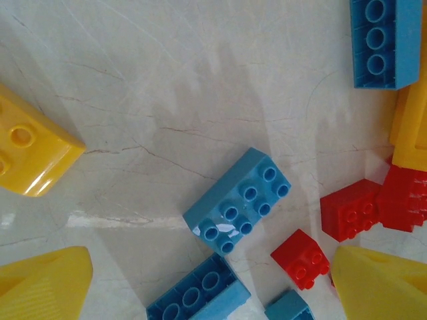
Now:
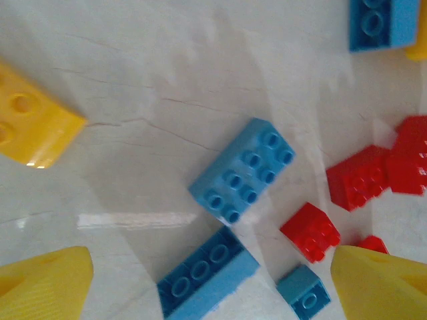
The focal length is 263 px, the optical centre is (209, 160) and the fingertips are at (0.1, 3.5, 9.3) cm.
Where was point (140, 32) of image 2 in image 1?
[144, 62]
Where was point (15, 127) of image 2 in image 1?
[13, 158]
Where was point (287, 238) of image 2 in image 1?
[278, 264]
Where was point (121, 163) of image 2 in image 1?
[117, 190]
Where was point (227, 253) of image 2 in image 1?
[219, 280]
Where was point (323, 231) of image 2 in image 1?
[313, 260]
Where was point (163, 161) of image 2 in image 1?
[159, 188]
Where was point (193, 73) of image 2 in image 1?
[194, 104]
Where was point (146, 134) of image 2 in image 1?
[144, 161]
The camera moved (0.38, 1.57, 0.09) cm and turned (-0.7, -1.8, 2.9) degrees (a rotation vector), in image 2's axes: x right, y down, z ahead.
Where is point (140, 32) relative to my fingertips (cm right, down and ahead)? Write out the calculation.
Match in image 1: (144, 62)
Lens distortion: small
With the camera's turn undone = (144, 62) rotated by (0.7, 1.8, -2.9) degrees = (148, 62)
Disparity in y = 62 - 32 = 30 px
Pixels from centre = 62 - 160 = -98 px
Depth = (focal length * move down - pixels from centre * move ahead) / disparity = (263 * 1.57 - (-98) * 0.09) / 30 = (412.91 - (-8.82)) / 30 = 421.73 / 30 = 14.1 cm
Right of the camera ≈ -3.8 cm
Down from the camera ≈ -7.0 cm
Offset = (right, down, depth) - fingertips = (-3.8, -7.0, 14.1) - (0.1, 3.5, 9.3) = (-3.9, -10.5, 4.8) cm
Between the fingers? no
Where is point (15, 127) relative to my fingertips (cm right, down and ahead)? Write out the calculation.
Match in image 1: (13, 158)
Lens distortion: small
With the camera's turn undone = (13, 158) rotated by (0.7, 1.8, -2.9) degrees = (26, 164)
Disparity in y = 164 - 127 = 37 px
Pixels from centre = 164 - 160 = 4 px
Depth = (focal length * move down - pixels from centre * move ahead) / disparity = (263 * 1.57 - 4 * 0.09) / 37 = (412.91 - 0.36) / 37 = 412.55 / 37 = 11.2 cm
Right of the camera = (x - centre x) * depth / focal length = (15 - 209) * 11.2 / 263 = -8.3 cm
Down from the camera = (y - centre y) * depth / focal length = (127 - 160) * 11.2 / 263 = -1.4 cm
Offset = (right, down, depth) - fingertips = (-8.3, -1.4, 11.2) - (0.1, 3.5, 9.3) = (-8.4, -4.9, 1.9) cm
Between the fingers? no
